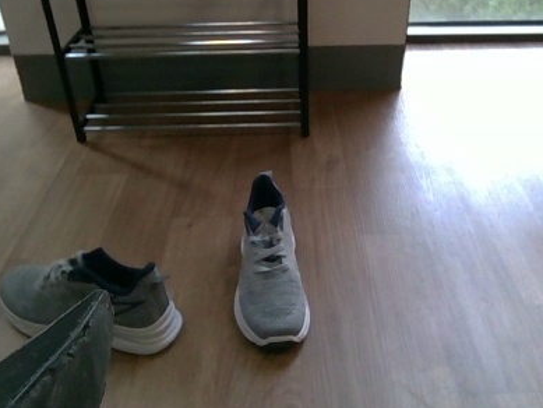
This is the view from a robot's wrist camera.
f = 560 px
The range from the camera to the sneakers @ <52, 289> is 74.6 centimeters.
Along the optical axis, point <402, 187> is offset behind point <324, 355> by 31.1 centimeters.
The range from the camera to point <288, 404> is 67.1 centimeters.
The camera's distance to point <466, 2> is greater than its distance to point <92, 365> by 160.1 centimeters.
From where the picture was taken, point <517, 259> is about 86.0 centimeters away.
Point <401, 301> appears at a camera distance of 79.6 centimeters.
